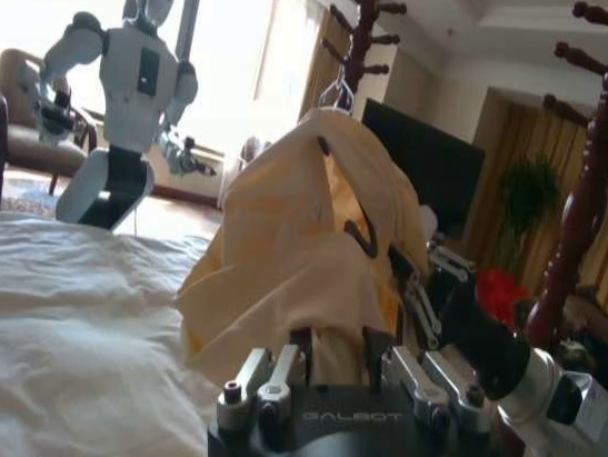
### Range to the surface at x=570, y=85?
(a) 2.73 metres
(b) 5.72 metres
(c) 3.95 metres
(d) 1.89 metres
(c) 3.95 metres

### Range to the surface at x=539, y=156?
(a) 2.31 metres
(b) 4.63 metres
(b) 4.63 metres

### Range to the surface at x=389, y=127?
(a) 4.45 metres
(b) 6.46 metres
(a) 4.45 metres

### Range to the surface at x=0, y=10?
(a) 1.58 metres
(b) 0.84 metres
(c) 5.61 metres
(d) 2.97 metres
(d) 2.97 metres

### Range to the surface at x=421, y=6?
(a) 8.81 metres
(b) 1.83 metres
(c) 4.02 metres
(d) 0.84 metres
(c) 4.02 metres

### Range to the surface at x=338, y=37?
(a) 5.10 metres
(b) 10.26 metres
(a) 5.10 metres

